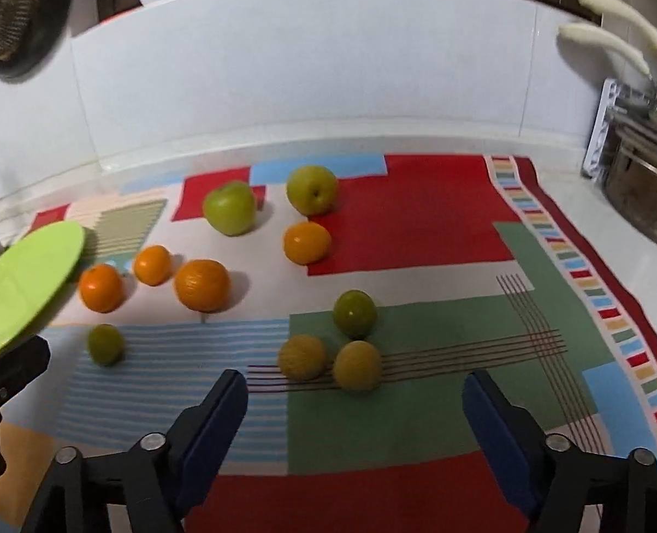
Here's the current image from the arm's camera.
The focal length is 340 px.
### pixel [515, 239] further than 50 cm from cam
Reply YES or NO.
NO

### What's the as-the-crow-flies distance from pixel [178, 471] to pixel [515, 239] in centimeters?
31.1 cm

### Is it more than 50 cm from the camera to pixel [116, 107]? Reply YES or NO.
NO

